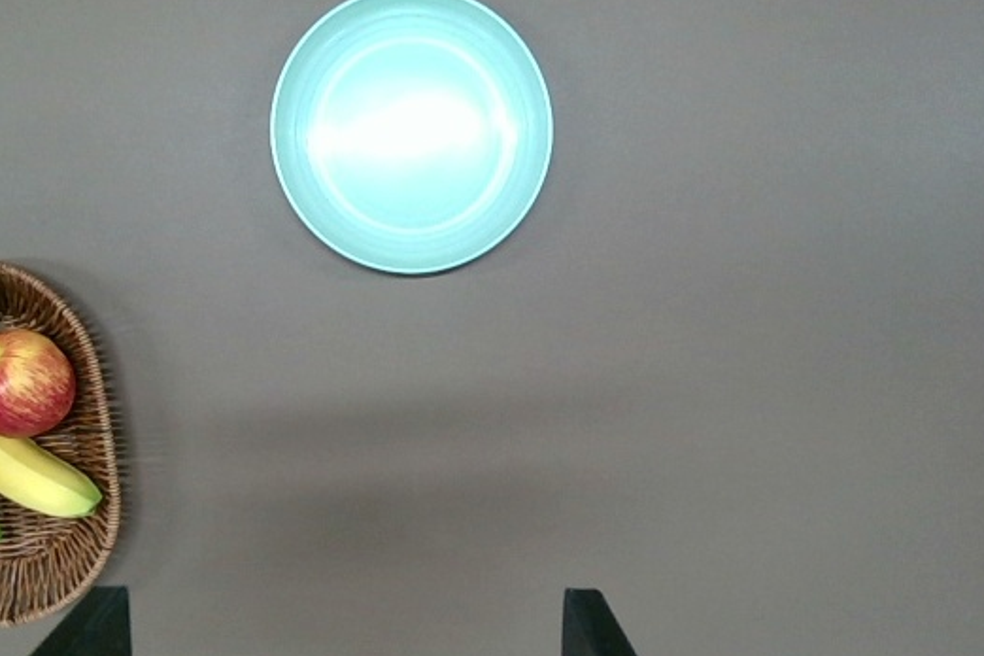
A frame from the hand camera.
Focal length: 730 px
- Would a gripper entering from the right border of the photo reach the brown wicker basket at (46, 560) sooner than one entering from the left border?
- no
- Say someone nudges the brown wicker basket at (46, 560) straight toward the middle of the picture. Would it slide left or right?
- right
